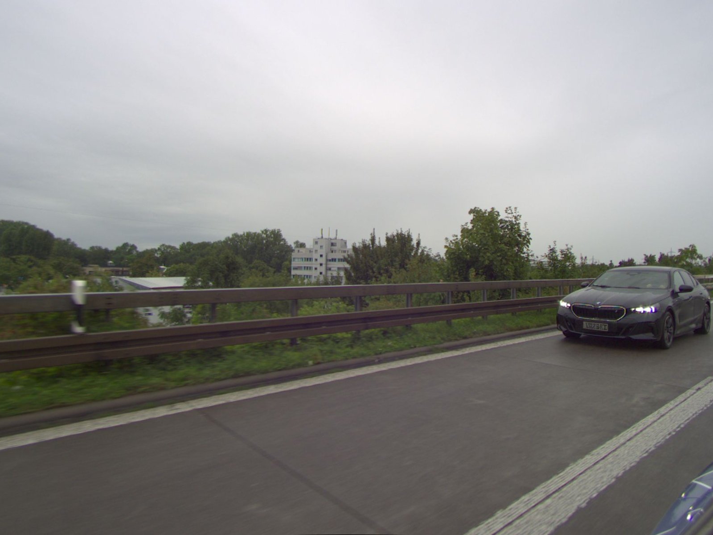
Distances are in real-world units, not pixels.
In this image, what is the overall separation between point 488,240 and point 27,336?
15.8 meters

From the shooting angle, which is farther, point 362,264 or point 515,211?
point 362,264

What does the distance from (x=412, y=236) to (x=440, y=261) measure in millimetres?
5473

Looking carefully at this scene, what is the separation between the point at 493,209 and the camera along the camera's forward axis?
18.5 meters

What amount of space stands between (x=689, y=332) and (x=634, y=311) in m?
3.03

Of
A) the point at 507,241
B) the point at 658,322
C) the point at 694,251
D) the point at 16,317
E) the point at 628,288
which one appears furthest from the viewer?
the point at 694,251

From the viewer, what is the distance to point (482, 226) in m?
18.3

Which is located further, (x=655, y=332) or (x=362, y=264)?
(x=362, y=264)

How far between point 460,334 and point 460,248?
32.8ft

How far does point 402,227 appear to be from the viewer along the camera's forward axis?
79.3 ft

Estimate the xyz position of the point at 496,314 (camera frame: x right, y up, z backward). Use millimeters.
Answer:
(3529, -1143, -11161)

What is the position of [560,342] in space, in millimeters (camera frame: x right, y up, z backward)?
(3991, -1405, -8692)

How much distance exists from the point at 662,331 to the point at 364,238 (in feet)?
61.2

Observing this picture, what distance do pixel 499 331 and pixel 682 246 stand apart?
3927cm

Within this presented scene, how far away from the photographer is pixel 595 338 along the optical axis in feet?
29.9

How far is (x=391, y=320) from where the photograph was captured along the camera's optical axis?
25.7 feet

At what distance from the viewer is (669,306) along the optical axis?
8.13m

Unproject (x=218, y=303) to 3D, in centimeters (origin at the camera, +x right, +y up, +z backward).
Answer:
(-191, -48, -612)

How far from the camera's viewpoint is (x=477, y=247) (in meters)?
17.9

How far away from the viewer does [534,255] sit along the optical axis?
20.5 meters

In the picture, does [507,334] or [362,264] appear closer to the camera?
[507,334]

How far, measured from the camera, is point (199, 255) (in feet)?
81.6

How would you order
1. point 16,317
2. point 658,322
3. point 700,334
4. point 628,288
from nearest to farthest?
1. point 16,317
2. point 658,322
3. point 628,288
4. point 700,334
